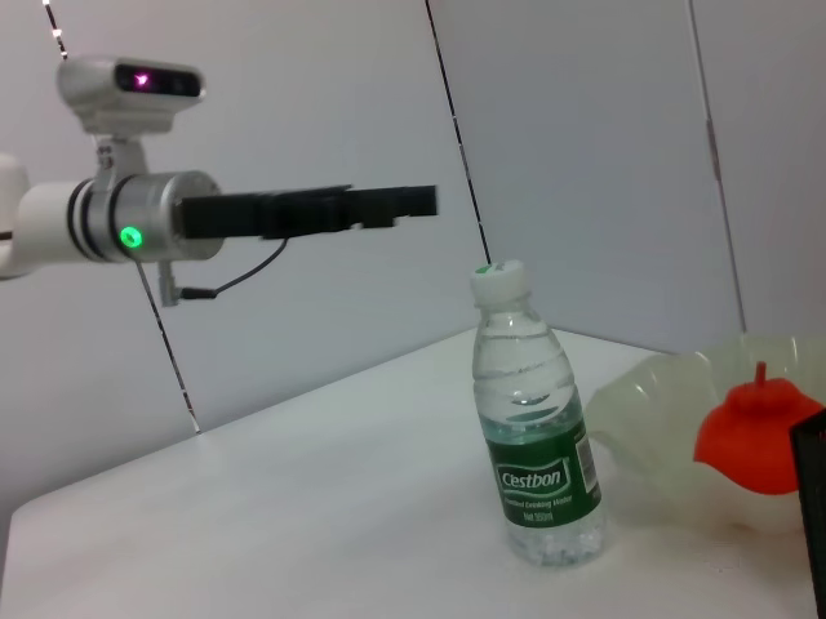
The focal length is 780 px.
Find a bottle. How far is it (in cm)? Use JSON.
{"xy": [529, 406], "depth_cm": 43.5}
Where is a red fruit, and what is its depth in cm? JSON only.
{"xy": [744, 441], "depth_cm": 44.6}
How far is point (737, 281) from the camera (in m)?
0.632
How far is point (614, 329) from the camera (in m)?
0.809
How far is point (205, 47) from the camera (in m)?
0.828
